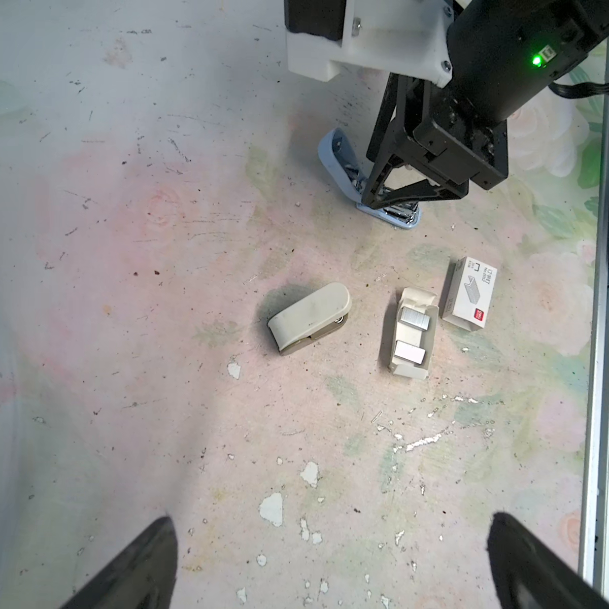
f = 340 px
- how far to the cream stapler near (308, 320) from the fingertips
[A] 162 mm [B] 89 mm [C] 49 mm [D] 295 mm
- A
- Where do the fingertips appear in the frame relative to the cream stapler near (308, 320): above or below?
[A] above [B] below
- B
